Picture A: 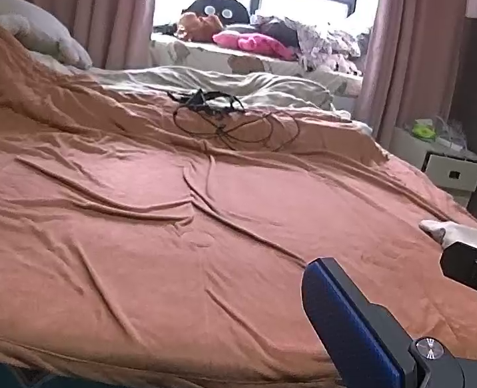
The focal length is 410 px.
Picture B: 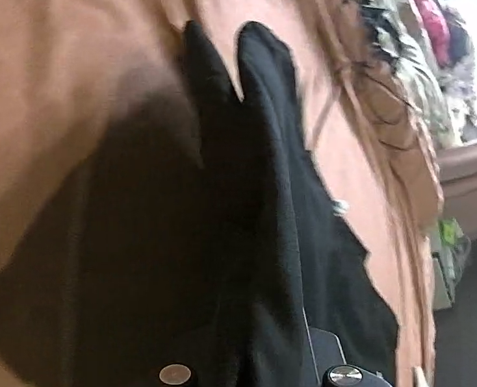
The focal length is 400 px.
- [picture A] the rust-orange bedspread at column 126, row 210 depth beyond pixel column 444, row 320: 11.1 centimetres
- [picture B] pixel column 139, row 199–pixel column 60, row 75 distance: 9.1 centimetres
